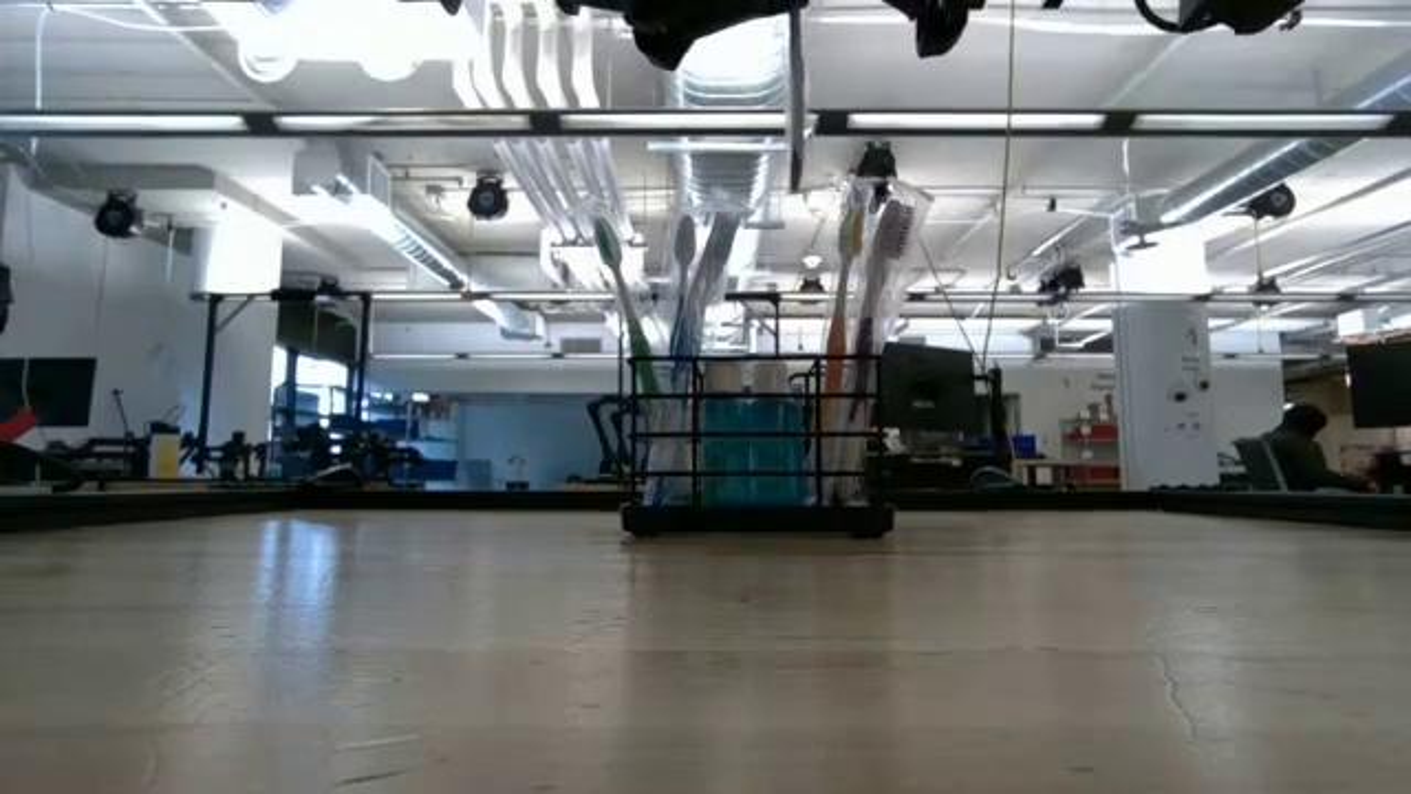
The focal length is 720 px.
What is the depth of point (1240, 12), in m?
0.382
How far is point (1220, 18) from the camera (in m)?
0.391
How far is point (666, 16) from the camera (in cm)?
43.6
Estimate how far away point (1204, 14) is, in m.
0.359
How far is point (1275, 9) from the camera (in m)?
0.375
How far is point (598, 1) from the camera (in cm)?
41.3
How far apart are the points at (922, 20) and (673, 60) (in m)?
0.166
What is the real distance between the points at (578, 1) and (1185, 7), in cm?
32.6
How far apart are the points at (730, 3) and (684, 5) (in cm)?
3.4
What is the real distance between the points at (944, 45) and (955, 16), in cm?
1.8
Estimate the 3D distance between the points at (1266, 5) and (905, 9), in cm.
18.2
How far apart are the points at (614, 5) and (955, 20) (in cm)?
20.8
